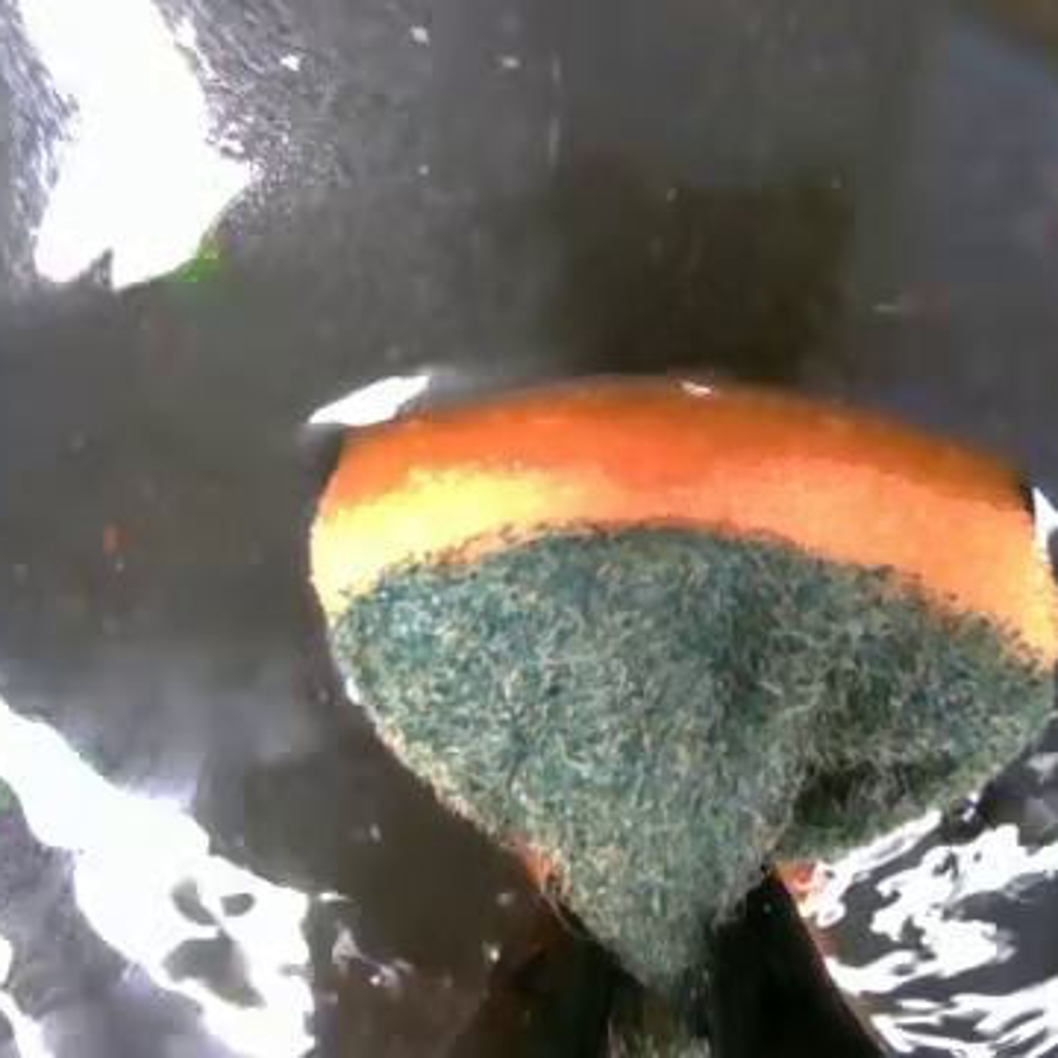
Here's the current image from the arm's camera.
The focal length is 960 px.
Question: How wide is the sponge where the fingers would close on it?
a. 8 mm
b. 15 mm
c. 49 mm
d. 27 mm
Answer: c.

